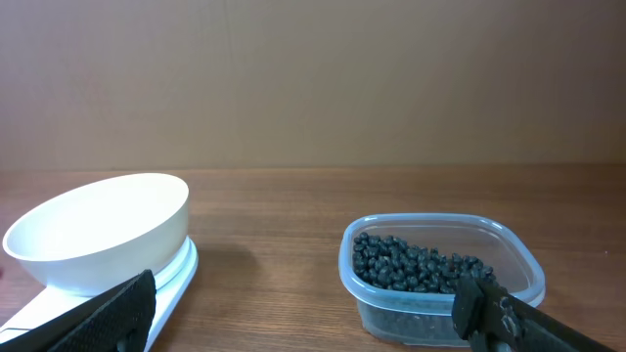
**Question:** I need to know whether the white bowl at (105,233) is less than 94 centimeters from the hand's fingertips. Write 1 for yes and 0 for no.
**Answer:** 1

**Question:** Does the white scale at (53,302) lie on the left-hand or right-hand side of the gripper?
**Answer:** left

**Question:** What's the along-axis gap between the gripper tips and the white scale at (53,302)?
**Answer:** 6.4 inches

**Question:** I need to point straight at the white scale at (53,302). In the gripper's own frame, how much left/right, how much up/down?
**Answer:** 10.3 inches to the left, then 7.1 inches down

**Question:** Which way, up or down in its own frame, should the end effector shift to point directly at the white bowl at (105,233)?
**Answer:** down

